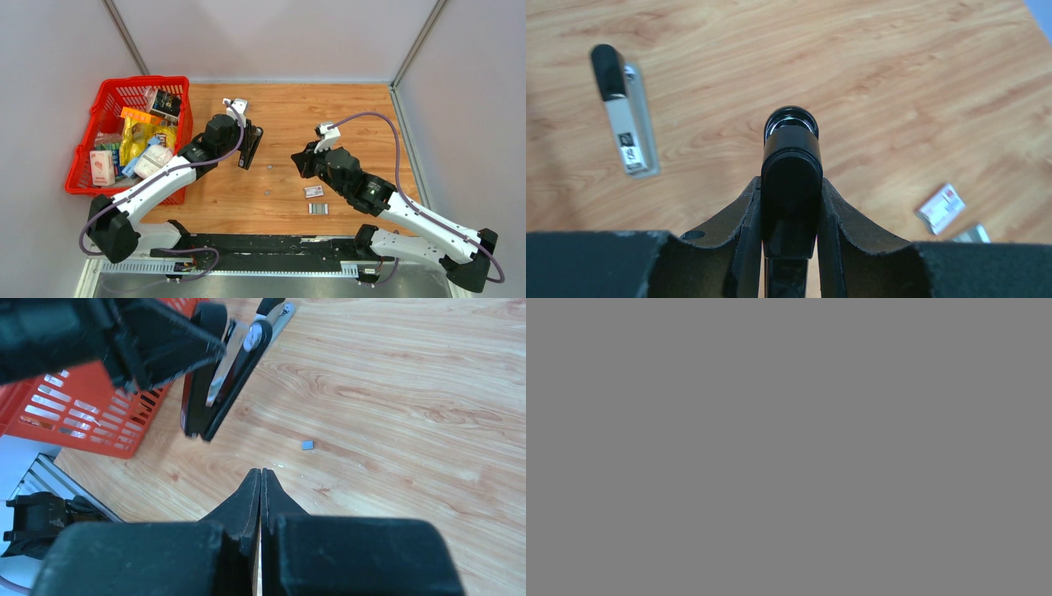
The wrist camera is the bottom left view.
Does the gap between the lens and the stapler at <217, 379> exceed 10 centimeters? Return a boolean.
True
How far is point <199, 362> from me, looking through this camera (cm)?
It's roughly 23.8 centimeters from the lens.
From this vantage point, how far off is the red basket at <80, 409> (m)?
It's roughly 0.403 meters from the lens.
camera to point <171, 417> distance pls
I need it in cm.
That's 53.2 centimeters.
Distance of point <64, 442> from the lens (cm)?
The camera is 39.9 centimeters from point <64, 442>.
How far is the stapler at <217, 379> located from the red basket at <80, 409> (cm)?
Best guess: 26.3 centimeters.
